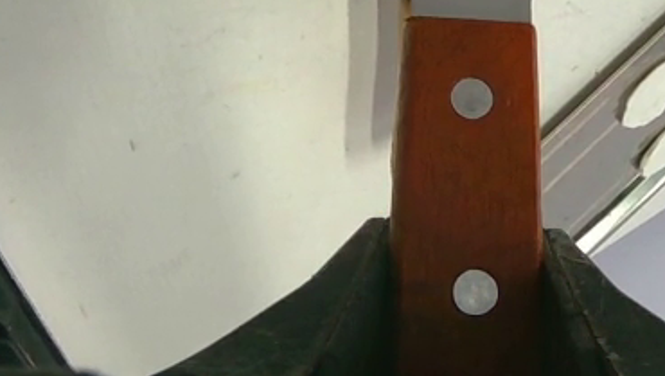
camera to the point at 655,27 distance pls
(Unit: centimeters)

About 48.1 cm

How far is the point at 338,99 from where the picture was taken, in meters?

About 0.360 m

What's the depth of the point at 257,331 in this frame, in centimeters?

About 9.3 cm

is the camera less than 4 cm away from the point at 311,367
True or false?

False

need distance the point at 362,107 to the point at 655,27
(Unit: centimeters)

About 23.4 cm

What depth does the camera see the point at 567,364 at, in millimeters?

About 78 mm

